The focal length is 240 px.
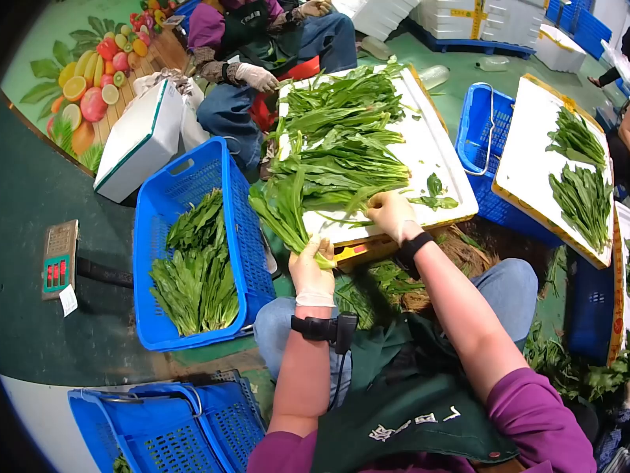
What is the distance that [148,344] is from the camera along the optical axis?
1.720 feet

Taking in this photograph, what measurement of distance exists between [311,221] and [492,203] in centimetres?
58.7

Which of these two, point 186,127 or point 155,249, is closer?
point 155,249

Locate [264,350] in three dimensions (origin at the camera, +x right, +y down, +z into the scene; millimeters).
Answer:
(-96, 210, 407)

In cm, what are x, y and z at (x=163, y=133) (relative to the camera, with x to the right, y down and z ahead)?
(-62.6, -40.5, 77.7)

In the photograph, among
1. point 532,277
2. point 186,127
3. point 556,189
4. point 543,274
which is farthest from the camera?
point 186,127

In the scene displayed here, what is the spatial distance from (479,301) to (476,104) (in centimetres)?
82.1

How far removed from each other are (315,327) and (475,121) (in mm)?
985

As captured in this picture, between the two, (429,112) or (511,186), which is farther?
(429,112)

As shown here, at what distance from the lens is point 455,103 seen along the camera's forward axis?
41.11 inches

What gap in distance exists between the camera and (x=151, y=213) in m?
0.779

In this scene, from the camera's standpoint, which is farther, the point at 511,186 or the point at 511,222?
the point at 511,222

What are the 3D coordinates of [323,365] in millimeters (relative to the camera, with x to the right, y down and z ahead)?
(10, 212, 358)

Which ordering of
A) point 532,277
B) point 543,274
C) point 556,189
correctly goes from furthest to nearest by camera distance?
1. point 543,274
2. point 556,189
3. point 532,277

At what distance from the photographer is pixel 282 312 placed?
41.1cm

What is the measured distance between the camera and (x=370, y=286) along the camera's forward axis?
2.618ft

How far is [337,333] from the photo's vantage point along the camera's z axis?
0.363m

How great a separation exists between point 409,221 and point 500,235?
622 millimetres

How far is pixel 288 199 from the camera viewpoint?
48.3 centimetres

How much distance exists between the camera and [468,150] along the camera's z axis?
84.2 centimetres

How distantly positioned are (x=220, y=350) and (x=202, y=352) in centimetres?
9.6

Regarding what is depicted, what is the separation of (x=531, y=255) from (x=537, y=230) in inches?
4.43

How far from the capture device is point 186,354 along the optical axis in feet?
2.871
